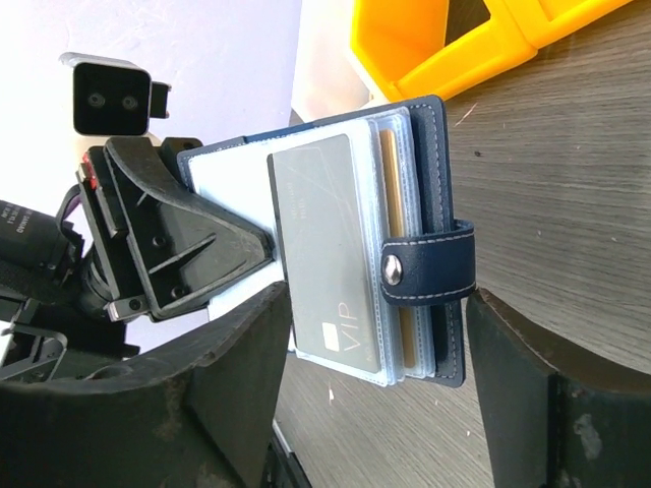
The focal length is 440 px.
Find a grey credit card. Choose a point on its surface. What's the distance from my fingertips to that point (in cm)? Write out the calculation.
Where the fingertips would meet: pixel (377, 295), depth ≈ 14.9 cm
Grey credit card: pixel (319, 231), depth ≈ 16.9 cm
Ahead = object depth - fingertip depth = 16.9 - 14.9 = 2.0 cm
Right of the fingertips ≈ -2.3 cm
Down from the fingertips ≈ -2.2 cm
Distance = sqrt(ahead^2 + right^2 + down^2) = sqrt(2.0^2 + (-2.3)^2 + (-2.2)^2) = 3.8 cm
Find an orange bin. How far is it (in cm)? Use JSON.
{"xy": [407, 38], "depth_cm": 32.2}
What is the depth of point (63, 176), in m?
0.604
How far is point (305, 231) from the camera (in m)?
0.175
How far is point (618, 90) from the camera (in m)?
0.217
